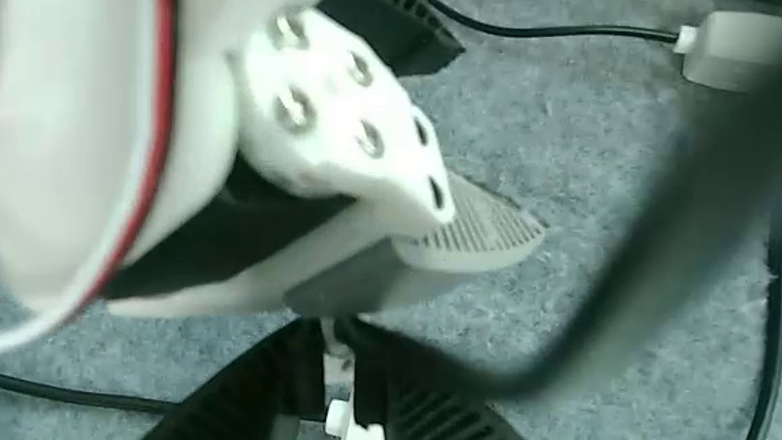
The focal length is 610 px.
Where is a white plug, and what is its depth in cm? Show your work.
Location: (730, 52)
Endpoints: (737, 91), (741, 13)
Size in the image = √((741 − 737)² + (91 − 13)²) = 78 px
True size ≈ 3.1 cm
Distance = focal length × true size / size in the image = 610 × 3.1 / 78 = 24.2 cm
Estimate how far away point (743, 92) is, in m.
0.251
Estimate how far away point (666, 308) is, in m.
0.225
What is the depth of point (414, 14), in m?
0.130
